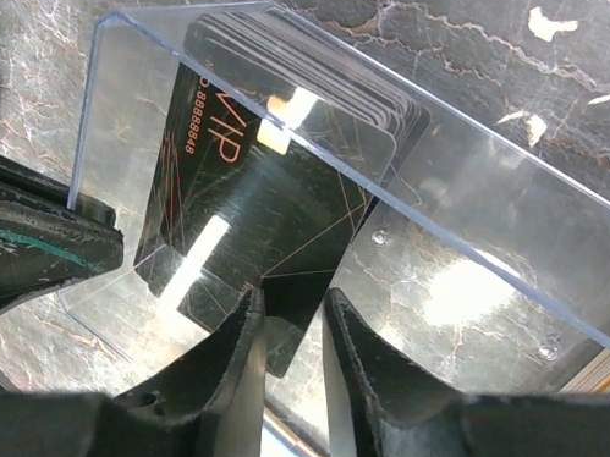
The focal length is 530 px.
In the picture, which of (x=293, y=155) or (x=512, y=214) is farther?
(x=512, y=214)

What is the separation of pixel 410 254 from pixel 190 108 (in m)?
0.081

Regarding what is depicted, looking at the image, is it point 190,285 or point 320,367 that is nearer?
point 190,285

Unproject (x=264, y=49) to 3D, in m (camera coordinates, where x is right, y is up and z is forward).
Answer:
(-0.010, 0.044, 0.129)

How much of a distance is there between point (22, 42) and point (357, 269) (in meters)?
0.162

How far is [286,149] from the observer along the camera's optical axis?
126 millimetres

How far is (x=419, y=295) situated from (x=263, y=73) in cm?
8.9

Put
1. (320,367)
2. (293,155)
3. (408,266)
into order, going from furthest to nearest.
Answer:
1. (320,367)
2. (408,266)
3. (293,155)

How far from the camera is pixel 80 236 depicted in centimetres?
13.7

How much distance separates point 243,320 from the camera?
0.369ft

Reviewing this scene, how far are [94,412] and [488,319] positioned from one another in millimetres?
149

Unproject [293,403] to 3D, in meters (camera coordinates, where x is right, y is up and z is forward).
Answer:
(-0.005, -0.074, 0.222)

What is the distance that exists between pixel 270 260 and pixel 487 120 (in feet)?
0.226

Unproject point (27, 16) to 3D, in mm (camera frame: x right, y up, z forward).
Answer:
(-108, 83, 205)

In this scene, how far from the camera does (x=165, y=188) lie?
5.85 inches

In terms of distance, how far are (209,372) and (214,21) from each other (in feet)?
0.275

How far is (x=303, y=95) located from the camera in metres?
0.121

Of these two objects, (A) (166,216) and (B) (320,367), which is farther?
(B) (320,367)

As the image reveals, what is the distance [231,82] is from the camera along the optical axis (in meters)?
0.113

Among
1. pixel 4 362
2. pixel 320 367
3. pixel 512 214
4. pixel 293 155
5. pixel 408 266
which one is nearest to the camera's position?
pixel 293 155

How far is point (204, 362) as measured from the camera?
0.295 ft

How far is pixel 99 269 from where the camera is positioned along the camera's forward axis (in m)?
0.150

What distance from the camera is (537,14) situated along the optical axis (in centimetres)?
12.6
